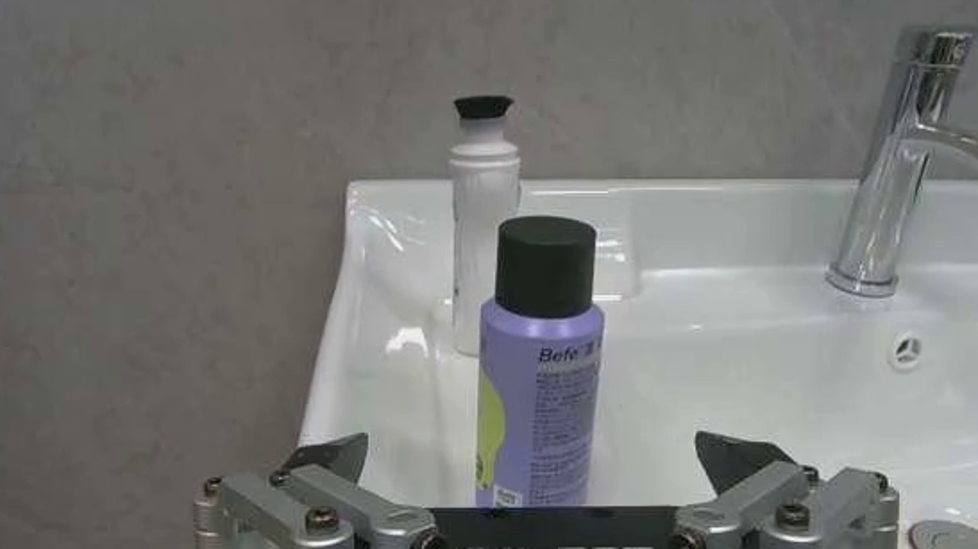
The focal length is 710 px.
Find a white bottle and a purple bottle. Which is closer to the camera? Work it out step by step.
White bottle: pixel (485, 226), depth ≈ 39.0 cm
Purple bottle: pixel (539, 365), depth ≈ 24.0 cm
Depths: 24.0 < 39.0
Answer: purple bottle
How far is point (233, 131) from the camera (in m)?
0.512
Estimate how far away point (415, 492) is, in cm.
27.7
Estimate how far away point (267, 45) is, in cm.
49.3
